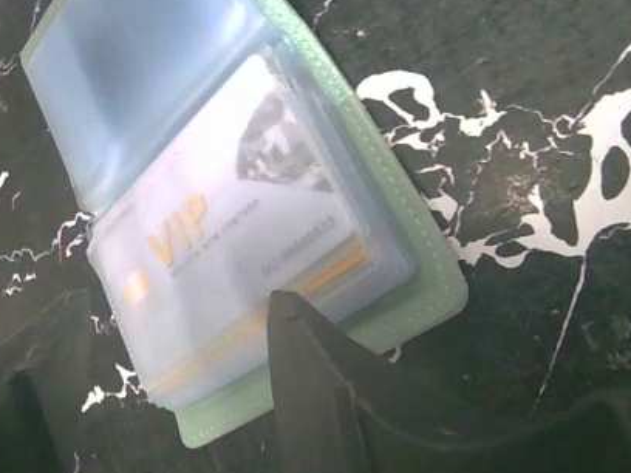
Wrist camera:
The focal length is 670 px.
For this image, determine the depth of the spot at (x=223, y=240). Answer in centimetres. ~18 centimetres.
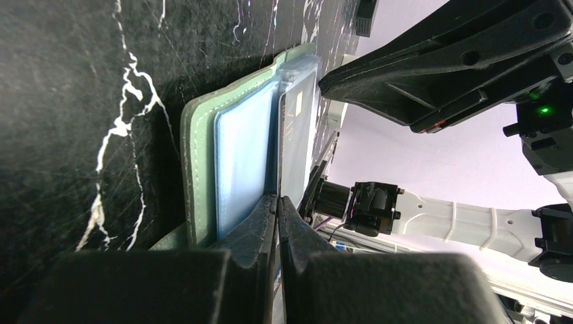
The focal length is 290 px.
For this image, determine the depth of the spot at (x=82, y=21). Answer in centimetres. ~5 centimetres.
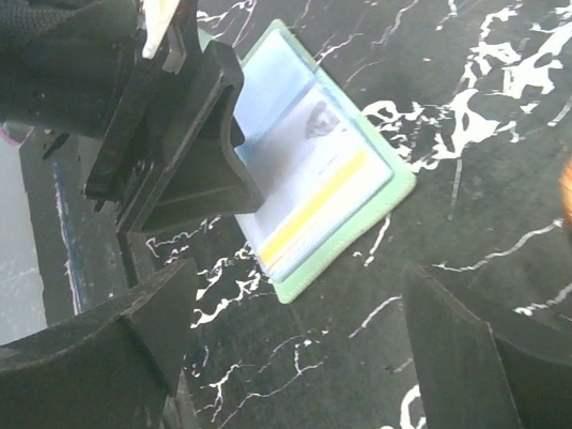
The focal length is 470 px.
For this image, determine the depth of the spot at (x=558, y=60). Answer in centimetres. ~20 centimetres.
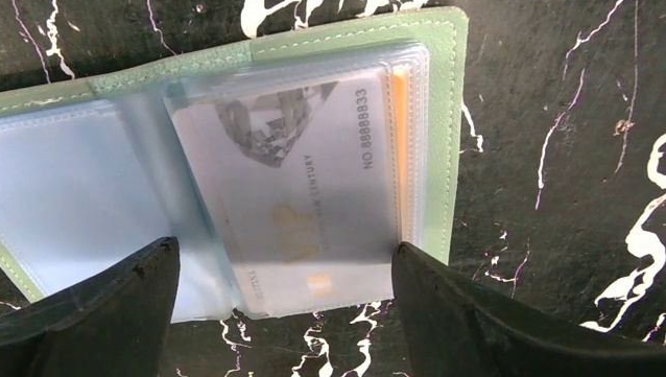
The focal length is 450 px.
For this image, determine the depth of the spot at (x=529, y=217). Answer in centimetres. ~18 centimetres.
